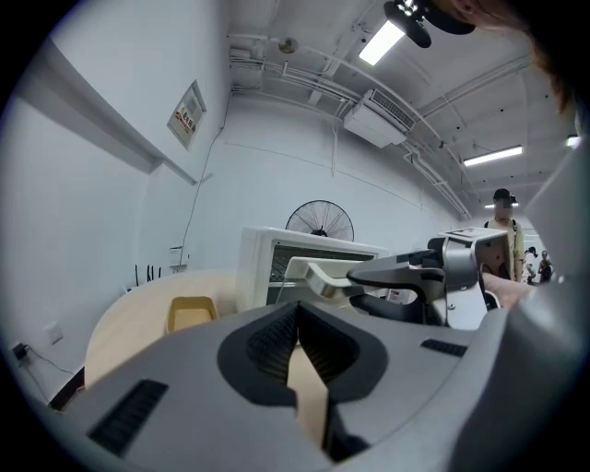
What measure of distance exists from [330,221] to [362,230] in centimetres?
94.1

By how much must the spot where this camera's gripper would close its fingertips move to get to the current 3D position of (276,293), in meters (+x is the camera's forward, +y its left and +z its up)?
(0.141, 0.044, -0.055)

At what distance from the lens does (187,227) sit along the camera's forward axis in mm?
1399

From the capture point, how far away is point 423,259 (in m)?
0.12

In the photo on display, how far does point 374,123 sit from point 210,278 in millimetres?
2629

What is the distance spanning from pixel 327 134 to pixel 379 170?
1152 millimetres

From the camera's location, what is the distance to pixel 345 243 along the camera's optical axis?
309 mm

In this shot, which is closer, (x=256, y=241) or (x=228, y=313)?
(x=256, y=241)

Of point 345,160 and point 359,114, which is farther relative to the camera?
point 345,160

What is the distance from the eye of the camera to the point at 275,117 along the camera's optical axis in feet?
5.56

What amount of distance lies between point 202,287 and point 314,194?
5.721 feet

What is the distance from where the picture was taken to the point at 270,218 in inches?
68.54

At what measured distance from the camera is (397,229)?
2.33m

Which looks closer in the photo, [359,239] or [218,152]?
[218,152]

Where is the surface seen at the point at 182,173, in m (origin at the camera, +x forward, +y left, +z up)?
(1.105, 1.125, 0.630)

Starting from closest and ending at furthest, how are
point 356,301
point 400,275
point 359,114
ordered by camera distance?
1. point 400,275
2. point 356,301
3. point 359,114

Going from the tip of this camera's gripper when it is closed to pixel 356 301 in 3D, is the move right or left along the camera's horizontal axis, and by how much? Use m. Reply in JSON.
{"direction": "right", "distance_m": 0.077}

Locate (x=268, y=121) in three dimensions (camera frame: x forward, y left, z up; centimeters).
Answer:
(167.8, 38.4, 169.2)

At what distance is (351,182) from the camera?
2046 millimetres

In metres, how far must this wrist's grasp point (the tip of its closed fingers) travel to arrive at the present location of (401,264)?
0.11

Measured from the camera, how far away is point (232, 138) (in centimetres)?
156.7

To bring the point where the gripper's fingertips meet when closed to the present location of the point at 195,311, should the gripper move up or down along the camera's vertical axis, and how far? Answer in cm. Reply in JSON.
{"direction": "down", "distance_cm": 15.4}

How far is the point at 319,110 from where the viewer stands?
1740 millimetres

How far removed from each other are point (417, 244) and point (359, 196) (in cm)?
196.3

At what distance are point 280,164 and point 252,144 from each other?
1.608 ft

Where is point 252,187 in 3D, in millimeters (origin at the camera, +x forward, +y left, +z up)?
(1670, 543, 620)

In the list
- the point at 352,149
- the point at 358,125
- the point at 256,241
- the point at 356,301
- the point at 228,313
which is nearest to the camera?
the point at 356,301
